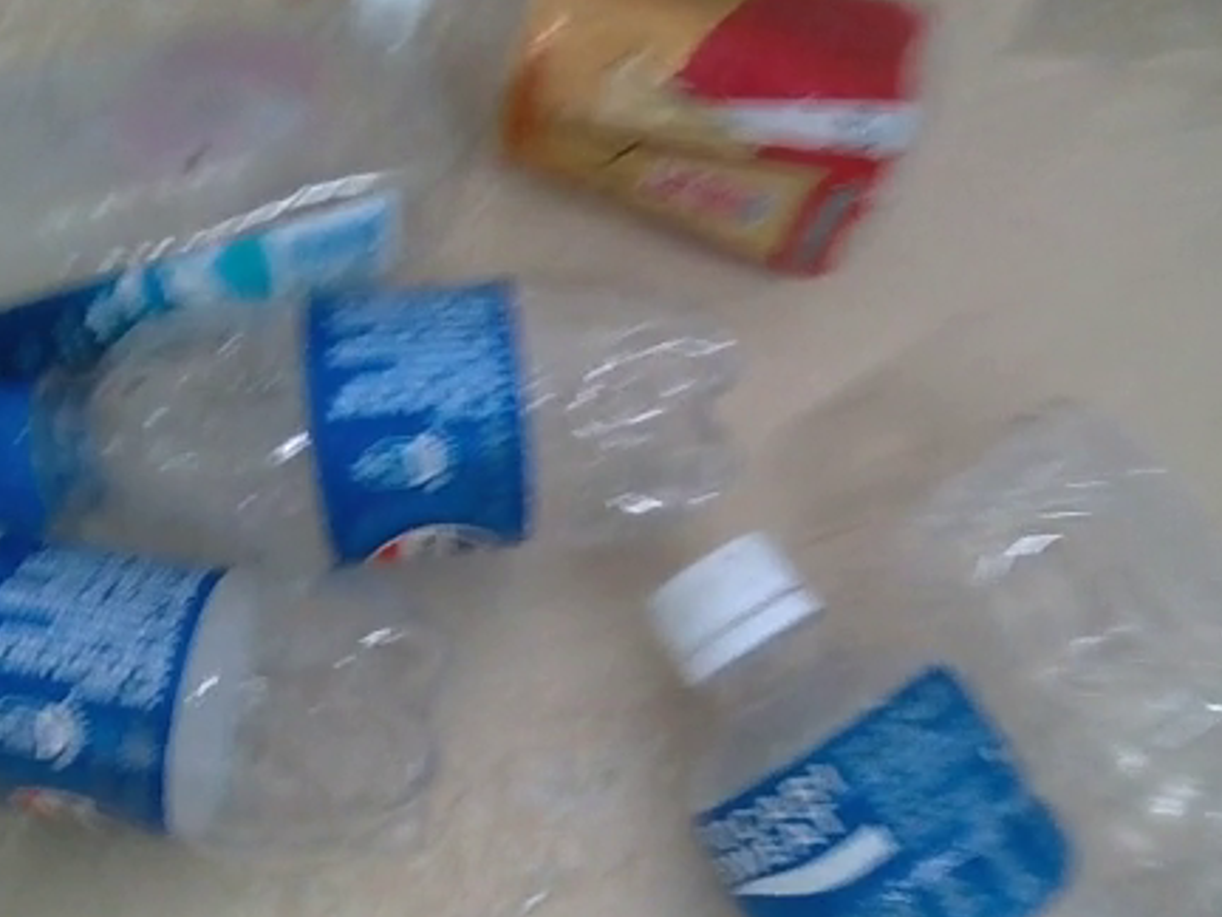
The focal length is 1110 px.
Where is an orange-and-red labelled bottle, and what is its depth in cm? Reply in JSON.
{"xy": [714, 100], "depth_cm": 24.2}
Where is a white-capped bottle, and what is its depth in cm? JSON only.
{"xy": [912, 836], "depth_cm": 19.4}
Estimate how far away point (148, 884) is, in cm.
23.3
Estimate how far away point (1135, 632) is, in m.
0.222
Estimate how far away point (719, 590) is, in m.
0.221
